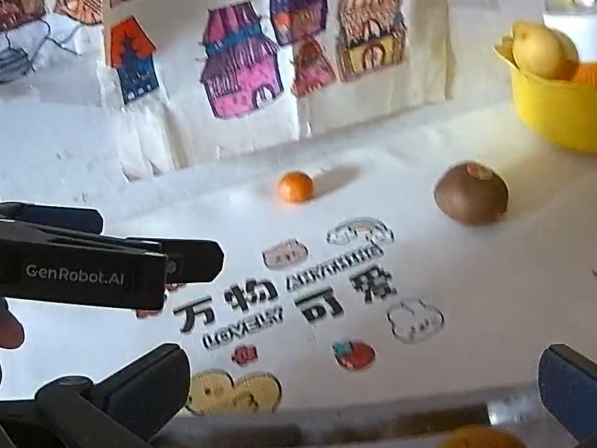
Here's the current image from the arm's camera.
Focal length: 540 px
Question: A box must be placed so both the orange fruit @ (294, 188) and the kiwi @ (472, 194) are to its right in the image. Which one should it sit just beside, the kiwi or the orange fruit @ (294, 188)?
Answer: the orange fruit

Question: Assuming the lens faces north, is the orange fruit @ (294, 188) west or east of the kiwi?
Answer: west

